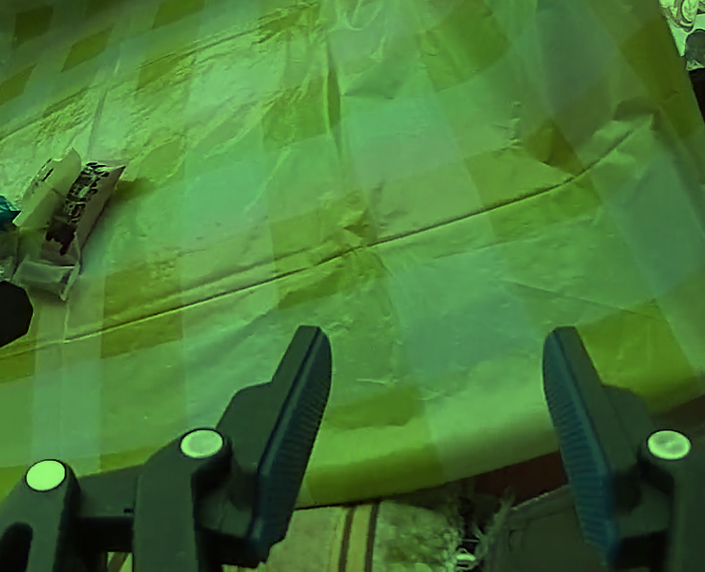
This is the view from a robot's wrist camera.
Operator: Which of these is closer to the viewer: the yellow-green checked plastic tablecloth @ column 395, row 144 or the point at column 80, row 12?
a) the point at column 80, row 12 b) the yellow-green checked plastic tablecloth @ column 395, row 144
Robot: b
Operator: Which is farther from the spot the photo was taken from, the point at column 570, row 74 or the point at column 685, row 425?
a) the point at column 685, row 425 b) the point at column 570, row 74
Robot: b
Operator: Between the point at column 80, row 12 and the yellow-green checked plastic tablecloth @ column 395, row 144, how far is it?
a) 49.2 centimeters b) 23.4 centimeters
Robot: a
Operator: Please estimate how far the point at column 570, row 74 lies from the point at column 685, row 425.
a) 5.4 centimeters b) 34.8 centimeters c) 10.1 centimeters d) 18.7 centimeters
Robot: d
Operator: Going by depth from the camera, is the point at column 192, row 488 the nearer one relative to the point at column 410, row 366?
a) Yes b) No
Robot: a
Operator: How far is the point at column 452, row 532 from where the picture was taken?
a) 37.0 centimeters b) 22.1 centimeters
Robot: b
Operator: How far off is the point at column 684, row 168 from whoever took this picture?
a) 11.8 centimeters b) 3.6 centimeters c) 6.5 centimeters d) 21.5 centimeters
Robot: d
